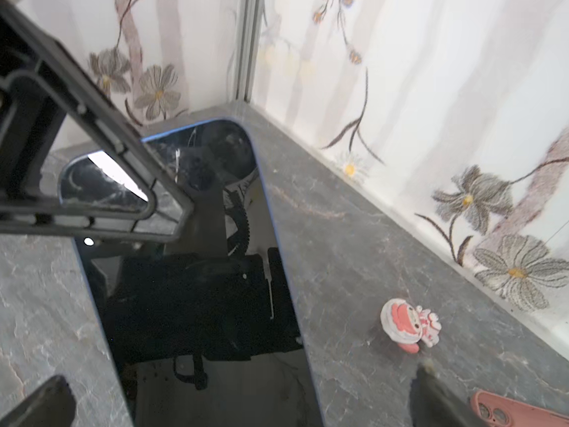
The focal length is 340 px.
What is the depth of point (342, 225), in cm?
52.7
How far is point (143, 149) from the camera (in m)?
0.114
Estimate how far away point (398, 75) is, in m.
0.520
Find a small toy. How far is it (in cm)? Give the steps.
Pixel: (410, 324)
Edges: (400, 347), (417, 306)
Size in the image = sqrt((417 - 400)**2 + (347 - 306)**2) = 44 px
Real size ~ 5.0 cm
Depth = focal length * real size / size in the image = 340 * 5.0 / 44 = 38.6 cm
